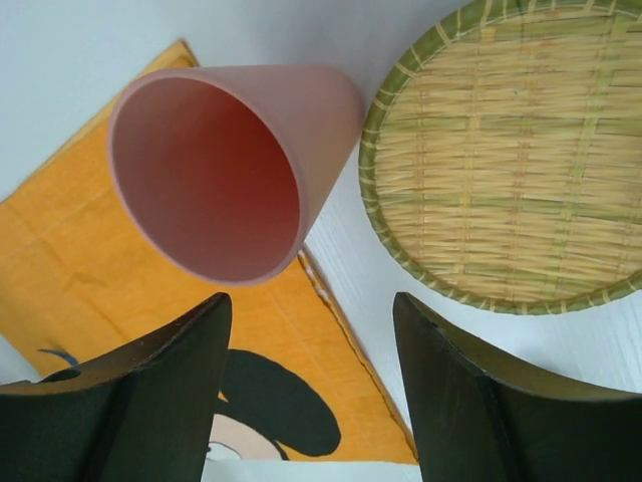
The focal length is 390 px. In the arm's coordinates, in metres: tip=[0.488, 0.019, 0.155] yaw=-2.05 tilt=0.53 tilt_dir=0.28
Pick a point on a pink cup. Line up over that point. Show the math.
Pink cup: at (228, 156)
Going straight down, the gripper lands at: (381, 197)
Gap right in the picture ≈ -0.071 m
Gap up in the picture ≈ 0.031 m
Picture right, in the arm's axes = (cos(yaw), sin(yaw)) = (cos(-2.05), sin(-2.05)) = (-0.461, -0.887)
Picture up, in the arm's axes = (-sin(yaw), cos(yaw)) = (0.887, -0.461)
Move = gap right × picture right + gap up × picture up = -0.071 × (-0.461, -0.887) + 0.031 × (0.887, -0.461) = (0.060, 0.049) m
New position = tip + move = (0.488, 0.019) + (0.060, 0.049) = (0.548, 0.068) m
Length of the move = √(0.060² + 0.049²) = 0.077 m
Already lined up (within 0.02 m)? 0.077 ≥ 0.02, so no
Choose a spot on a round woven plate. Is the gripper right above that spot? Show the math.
Round woven plate: at (500, 158)
Going straight down, the gripper lands at: (381, 197)
Gap right in the picture ≈ 0.063 m
Gap up in the picture ≈ 0.029 m
Picture right, in the arm's axes = (cos(yaw), sin(yaw)) = (cos(-2.05), sin(-2.05)) = (-0.461, -0.887)
Picture up, in the arm's axes = (-sin(yaw), cos(yaw)) = (0.887, -0.461)
Move = gap right × picture right + gap up × picture up = 0.063 × (-0.461, -0.887) + 0.029 × (0.887, -0.461) = (-0.003, -0.069) m
New position = tip + move = (0.488, 0.019) + (-0.003, -0.069) = (0.485, -0.050) m
Length of the move = √((-0.003)² + (-0.069)²) = 0.069 m
Lined up (within 0.02 m)? 0.069 ≥ 0.02, so no
